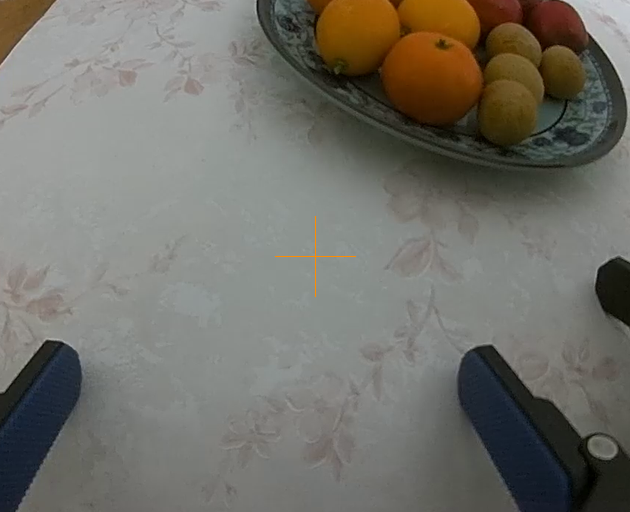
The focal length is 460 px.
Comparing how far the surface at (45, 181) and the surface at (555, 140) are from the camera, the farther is the surface at (555, 140).
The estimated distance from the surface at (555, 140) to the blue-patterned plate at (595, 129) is 2.4 centimeters.
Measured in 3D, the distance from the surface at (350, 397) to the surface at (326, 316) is 2.4 centimeters.
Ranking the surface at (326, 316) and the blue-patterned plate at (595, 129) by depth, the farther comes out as the blue-patterned plate at (595, 129).
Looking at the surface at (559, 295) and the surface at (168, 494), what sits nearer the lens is the surface at (168, 494).
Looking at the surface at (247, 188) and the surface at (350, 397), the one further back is the surface at (247, 188).
